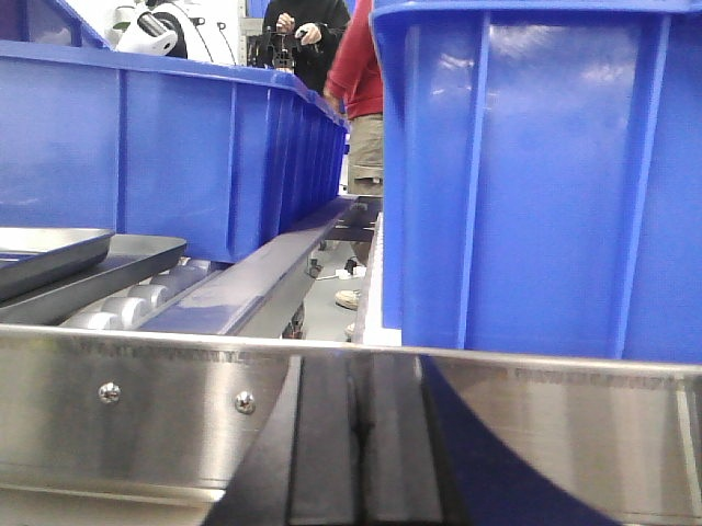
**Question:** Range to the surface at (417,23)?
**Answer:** 221 millimetres.

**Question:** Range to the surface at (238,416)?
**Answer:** 229 millimetres.

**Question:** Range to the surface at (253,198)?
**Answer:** 493 millimetres.

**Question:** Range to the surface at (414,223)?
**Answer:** 242 millimetres.

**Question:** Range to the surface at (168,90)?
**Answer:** 463 millimetres.

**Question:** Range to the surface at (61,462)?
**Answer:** 234 millimetres.

